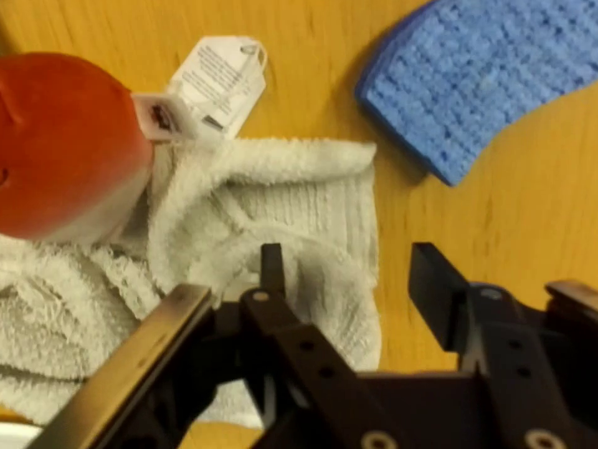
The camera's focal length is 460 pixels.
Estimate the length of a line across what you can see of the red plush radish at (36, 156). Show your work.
Actual span ~ 7.0 cm
Edge pixels: (4, 234), (79, 58)
Span in pixels = sqrt((79 - 4)**2 + (234 - 58)**2) = 191 px
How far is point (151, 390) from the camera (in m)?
0.090
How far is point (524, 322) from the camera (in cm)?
11.3
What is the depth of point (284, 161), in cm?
19.2
